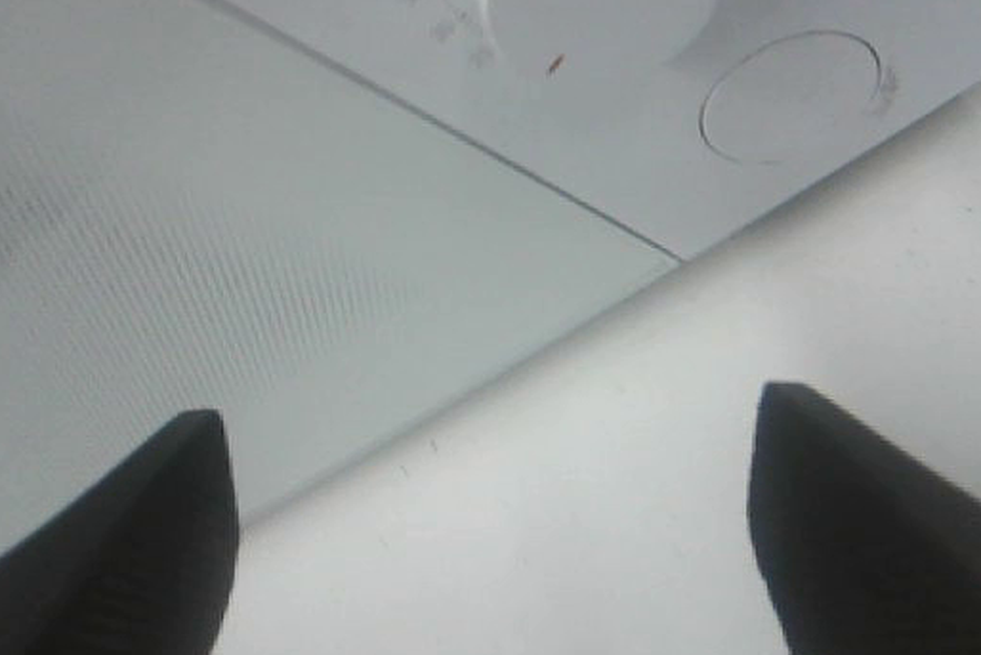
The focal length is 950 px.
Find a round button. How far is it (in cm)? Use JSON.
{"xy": [796, 100], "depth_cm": 18.3}
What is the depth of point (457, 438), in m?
0.278
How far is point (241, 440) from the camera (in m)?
0.273
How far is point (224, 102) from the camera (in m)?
0.170
